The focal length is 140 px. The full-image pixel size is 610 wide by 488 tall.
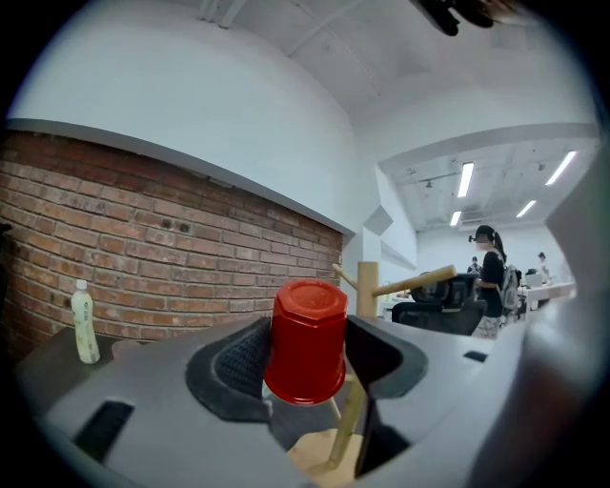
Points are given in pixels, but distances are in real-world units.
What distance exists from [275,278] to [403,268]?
3.377 m

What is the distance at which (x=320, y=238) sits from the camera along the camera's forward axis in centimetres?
101.1

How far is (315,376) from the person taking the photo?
0.282ft

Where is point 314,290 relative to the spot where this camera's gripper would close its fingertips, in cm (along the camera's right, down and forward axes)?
(-0.2, -1.6, 0.2)

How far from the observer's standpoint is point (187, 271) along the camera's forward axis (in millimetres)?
450

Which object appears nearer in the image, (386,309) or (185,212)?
(185,212)

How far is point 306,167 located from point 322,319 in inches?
33.49

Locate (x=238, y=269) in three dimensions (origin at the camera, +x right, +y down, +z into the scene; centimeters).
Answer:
(-30.3, 11.2, 59.7)

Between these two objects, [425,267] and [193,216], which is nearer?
[193,216]

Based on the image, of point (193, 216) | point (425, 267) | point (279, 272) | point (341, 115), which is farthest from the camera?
point (425, 267)

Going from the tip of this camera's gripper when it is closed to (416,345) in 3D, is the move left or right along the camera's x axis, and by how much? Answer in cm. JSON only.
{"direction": "right", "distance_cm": 4.6}

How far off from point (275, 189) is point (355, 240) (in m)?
0.756

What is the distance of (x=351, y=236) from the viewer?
114.7 cm

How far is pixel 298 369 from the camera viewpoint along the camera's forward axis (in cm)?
8.7

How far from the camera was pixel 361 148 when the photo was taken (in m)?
1.336

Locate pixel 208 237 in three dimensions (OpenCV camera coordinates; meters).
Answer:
(-0.403, -0.026, 0.519)

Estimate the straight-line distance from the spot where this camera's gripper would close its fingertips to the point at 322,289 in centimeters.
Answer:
1.8

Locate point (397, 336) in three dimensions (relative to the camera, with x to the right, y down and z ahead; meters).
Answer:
(0.052, 0.053, 0.065)

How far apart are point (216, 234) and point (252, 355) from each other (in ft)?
1.938

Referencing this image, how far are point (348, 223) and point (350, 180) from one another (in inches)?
16.50

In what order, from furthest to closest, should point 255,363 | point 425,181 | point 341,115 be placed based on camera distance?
point 425,181 → point 341,115 → point 255,363

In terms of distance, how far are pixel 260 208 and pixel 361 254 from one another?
78.9 cm

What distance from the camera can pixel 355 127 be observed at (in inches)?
56.63

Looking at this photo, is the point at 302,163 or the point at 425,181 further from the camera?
the point at 425,181

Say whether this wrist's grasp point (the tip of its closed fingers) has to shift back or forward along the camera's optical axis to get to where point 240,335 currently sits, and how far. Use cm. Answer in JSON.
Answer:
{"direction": "back", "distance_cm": 3.7}

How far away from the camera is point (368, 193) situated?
3.613 ft

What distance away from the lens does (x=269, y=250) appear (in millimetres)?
719
